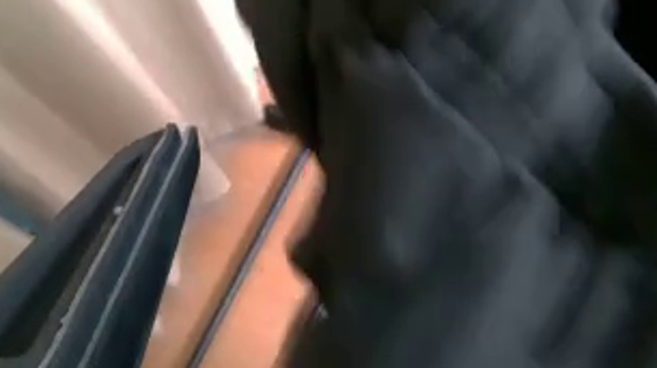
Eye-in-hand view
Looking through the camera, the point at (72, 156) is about 96 centimeters away.
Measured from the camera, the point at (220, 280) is 136 centimeters away.
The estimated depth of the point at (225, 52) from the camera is 121 centimeters.
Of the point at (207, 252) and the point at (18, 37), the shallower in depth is the point at (18, 37).
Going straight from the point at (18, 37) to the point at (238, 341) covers 70 centimeters.
